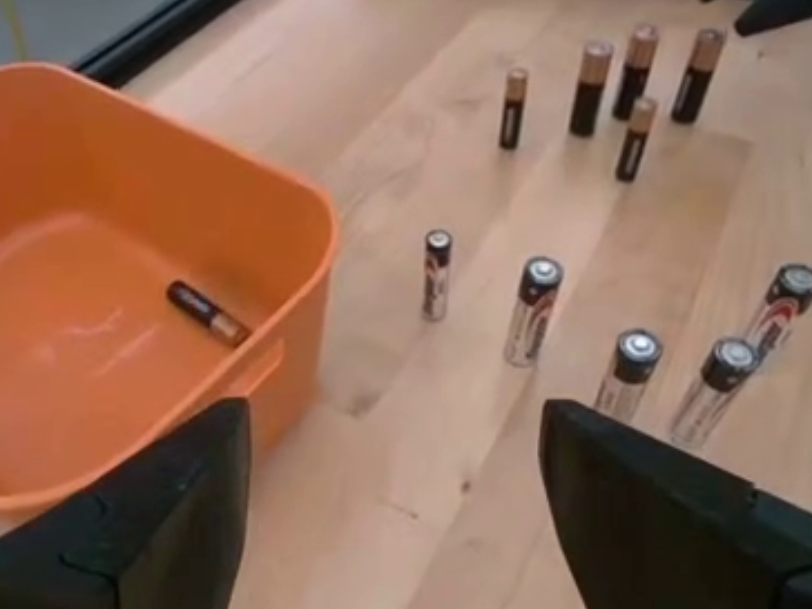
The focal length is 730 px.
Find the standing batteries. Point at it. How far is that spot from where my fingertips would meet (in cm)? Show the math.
Where the fingertips would meet: pixel (405, 440), depth ≈ 11.0 cm
Standing batteries: pixel (598, 85), depth ≈ 36.6 cm
Ahead = object depth - fingertip depth = 36.6 - 11.0 = 25.6 cm
Right of the fingertips ≈ 12.2 cm
Down from the fingertips ≈ -13.5 cm
Total distance = sqrt(ahead^2 + right^2 + down^2) = sqrt(25.6^2 + 12.2^2 + (-13.5)^2) = 31.4 cm
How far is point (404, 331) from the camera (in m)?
0.31
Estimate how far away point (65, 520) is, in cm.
6.8
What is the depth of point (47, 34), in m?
2.20
